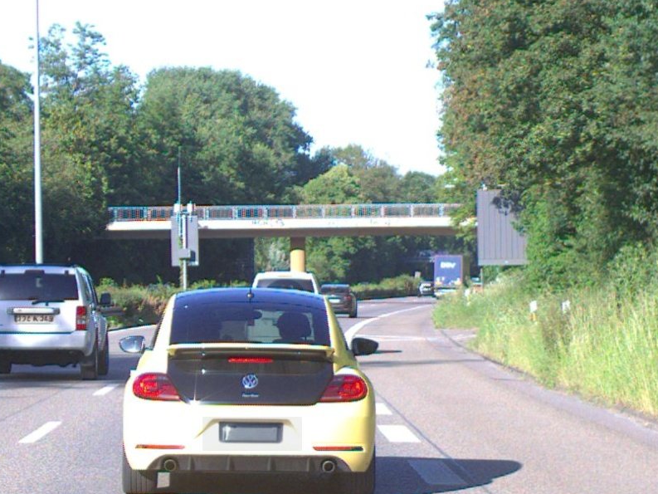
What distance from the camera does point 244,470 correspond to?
1843cm

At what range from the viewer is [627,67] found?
193 ft

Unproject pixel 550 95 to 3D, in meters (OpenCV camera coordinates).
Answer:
(4.64, -3.16, 60.02)

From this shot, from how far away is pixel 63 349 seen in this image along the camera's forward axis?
4290 centimetres

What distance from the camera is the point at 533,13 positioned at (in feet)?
194

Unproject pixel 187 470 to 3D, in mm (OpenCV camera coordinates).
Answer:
(-942, 1483, 18996)

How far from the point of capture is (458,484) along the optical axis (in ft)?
69.7

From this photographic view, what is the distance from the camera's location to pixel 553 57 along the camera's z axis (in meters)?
58.5

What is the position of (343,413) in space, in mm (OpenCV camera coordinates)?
(99, 1068, 18455)

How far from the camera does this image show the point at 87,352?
4299 cm

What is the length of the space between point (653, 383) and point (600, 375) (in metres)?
5.47

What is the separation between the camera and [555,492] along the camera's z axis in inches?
802

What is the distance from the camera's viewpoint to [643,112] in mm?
57844
